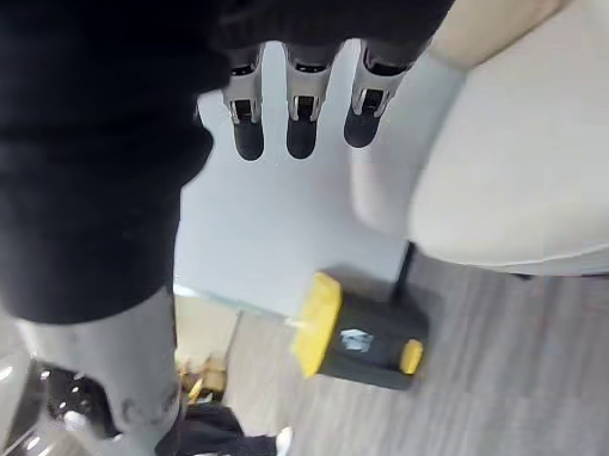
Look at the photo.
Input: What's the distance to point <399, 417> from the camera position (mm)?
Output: 1376 mm
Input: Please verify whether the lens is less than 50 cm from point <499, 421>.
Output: no
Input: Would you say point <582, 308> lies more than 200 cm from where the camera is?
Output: no
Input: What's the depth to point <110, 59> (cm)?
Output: 6.4 cm
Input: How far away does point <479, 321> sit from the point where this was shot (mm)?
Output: 1163 mm
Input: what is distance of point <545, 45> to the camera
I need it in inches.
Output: 24.5 in
